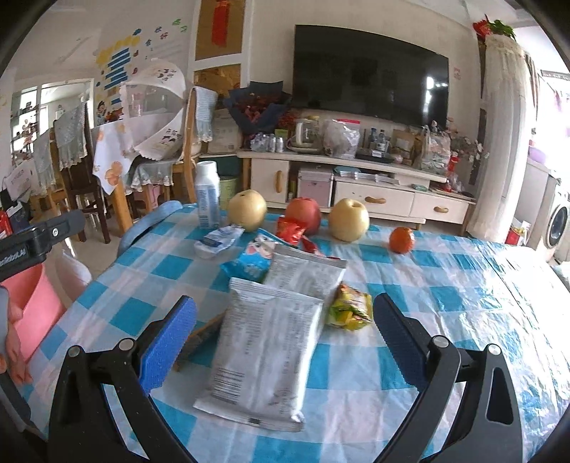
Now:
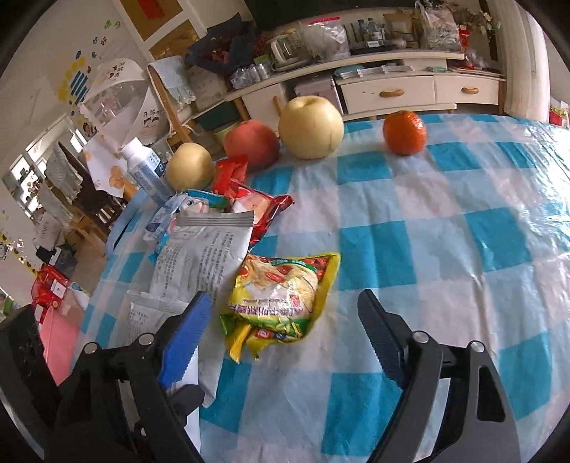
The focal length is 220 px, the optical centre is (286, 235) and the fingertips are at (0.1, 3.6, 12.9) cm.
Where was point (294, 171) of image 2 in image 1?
[332, 244]
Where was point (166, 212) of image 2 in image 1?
[223, 236]
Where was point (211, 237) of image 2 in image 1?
[319, 267]
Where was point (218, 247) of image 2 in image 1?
[326, 274]
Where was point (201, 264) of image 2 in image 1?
[314, 280]
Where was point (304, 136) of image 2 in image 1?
[350, 226]
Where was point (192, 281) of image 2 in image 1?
[305, 289]
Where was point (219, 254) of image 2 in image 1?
[327, 277]
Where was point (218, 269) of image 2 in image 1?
[326, 285]
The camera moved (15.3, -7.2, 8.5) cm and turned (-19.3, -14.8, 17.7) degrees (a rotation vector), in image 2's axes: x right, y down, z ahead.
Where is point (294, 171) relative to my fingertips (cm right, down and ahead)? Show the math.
Match in image 1: (332, 244)
Lens distortion: small
Corrected for the turn = (332, 244) rotated by (19.3, 14.8, -17.7) degrees = (389, 139)
Disparity in x = 389 - 294 = 95 px
Pixels from centre = 389 - 286 = 103 px
Depth = (focal length * move right - pixels from centre * move ahead) / disparity = (220 * 15.3 - 103 * 8.5) / 95 = (3366 - 875.5) / 95 = 2490.5 / 95 = 26.2 cm
Right of the camera: about 1.0 cm
Down from the camera: about -7.9 cm
Offset = (right, down, depth) - fingertips = (1.0, -7.9, 26.2) - (0.1, 3.6, 12.9) = (0.9, -11.5, 13.3) cm
Between the fingers? no
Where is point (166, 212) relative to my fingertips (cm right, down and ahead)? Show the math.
Match in image 1: (223, 236)
Lens distortion: too large to triangulate
Estimated depth: about 28.8 cm
Right of the camera: about -17.7 cm
Down from the camera: about -3.5 cm
Offset = (right, down, depth) - fingertips = (-17.7, -3.5, 28.8) - (0.1, 3.6, 12.9) = (-17.8, -7.1, 15.9) cm
Between the fingers? no
